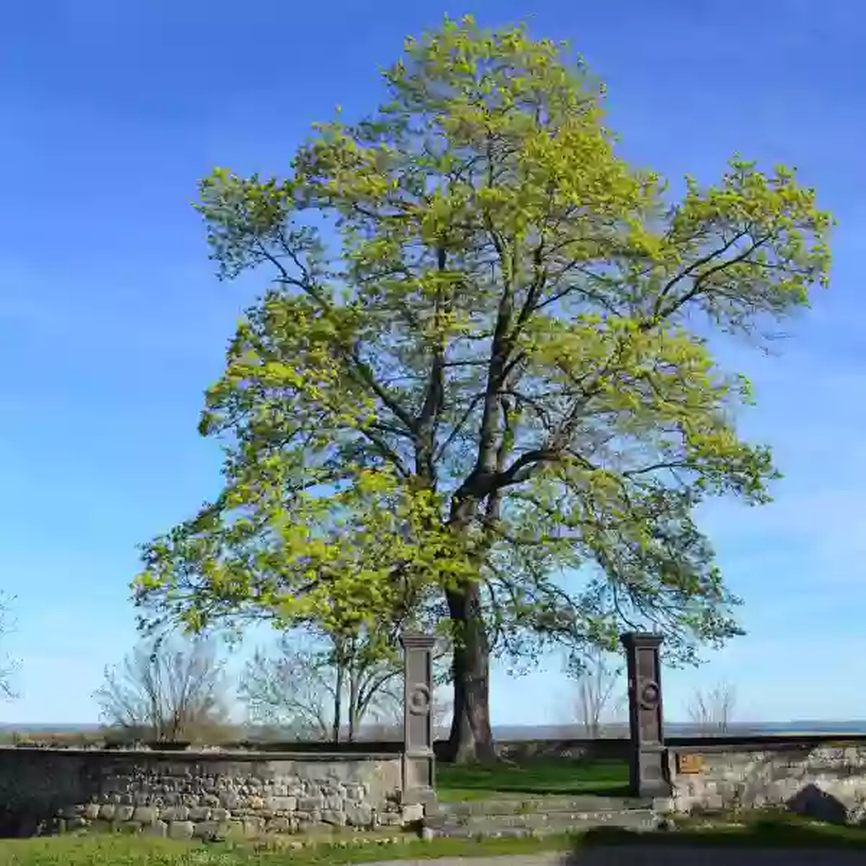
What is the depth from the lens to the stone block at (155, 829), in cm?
1612.5
